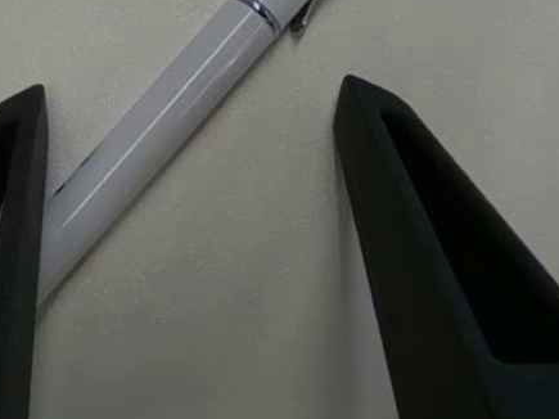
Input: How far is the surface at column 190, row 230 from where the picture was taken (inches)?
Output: 4.7 in
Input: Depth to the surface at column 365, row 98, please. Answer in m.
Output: 0.117 m
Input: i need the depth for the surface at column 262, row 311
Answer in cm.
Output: 11.9 cm
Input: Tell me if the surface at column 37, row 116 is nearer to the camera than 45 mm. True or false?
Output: False
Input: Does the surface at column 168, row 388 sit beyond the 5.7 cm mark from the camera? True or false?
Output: True
